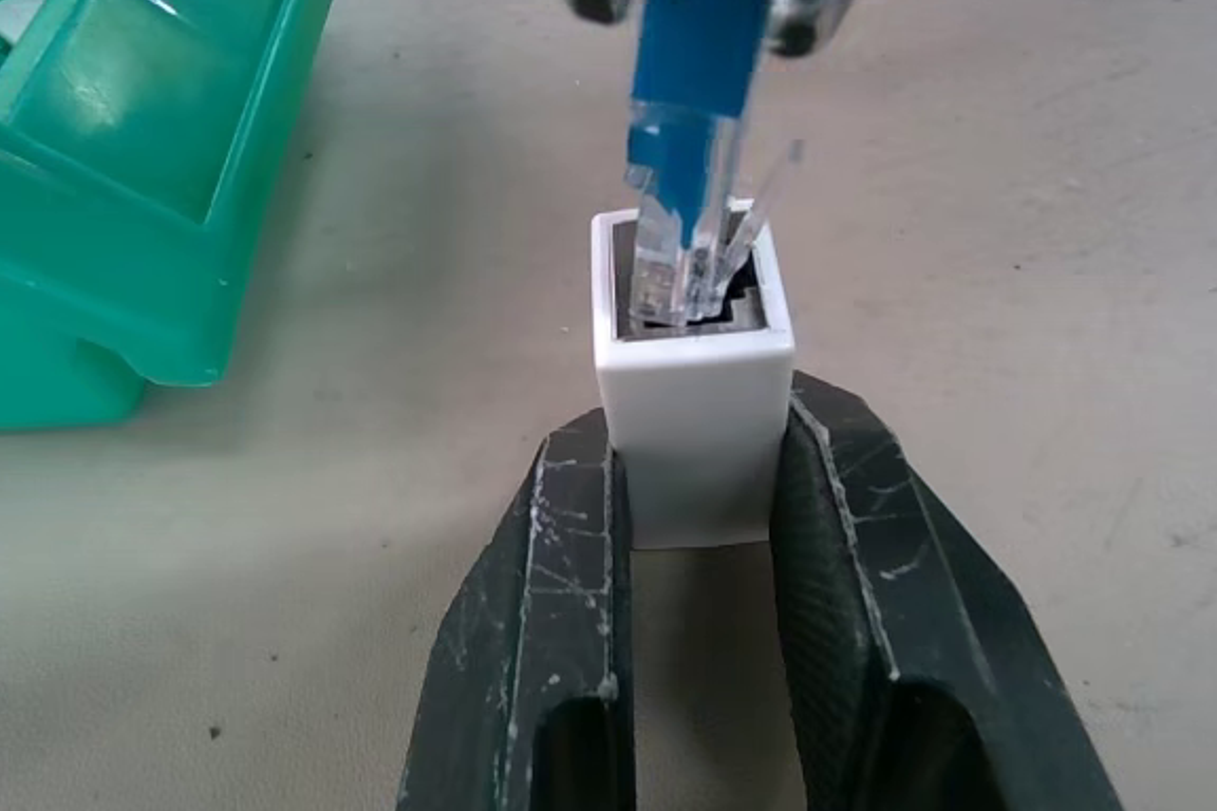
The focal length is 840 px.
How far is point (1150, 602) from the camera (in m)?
0.086
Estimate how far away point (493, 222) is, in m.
0.127
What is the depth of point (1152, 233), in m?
0.115
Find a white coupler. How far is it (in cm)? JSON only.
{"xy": [696, 364], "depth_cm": 7.6}
